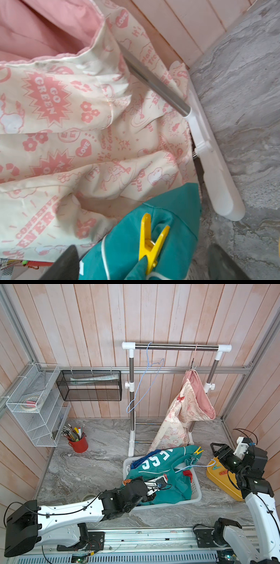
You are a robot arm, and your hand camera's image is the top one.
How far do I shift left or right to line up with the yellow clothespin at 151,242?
right 0.2 inches
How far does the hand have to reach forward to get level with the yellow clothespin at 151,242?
approx. 2.7 inches
